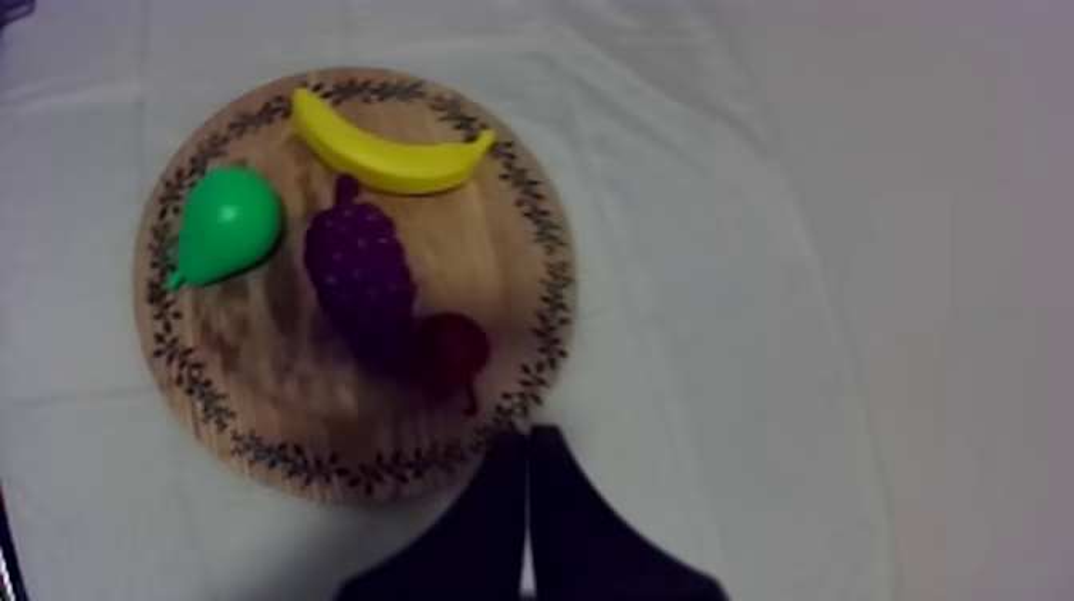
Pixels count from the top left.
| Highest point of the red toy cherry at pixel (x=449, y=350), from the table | 4.2 cm |
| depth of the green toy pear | 32.6 cm |
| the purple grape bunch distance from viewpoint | 35.0 cm |
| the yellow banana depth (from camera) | 38.5 cm |
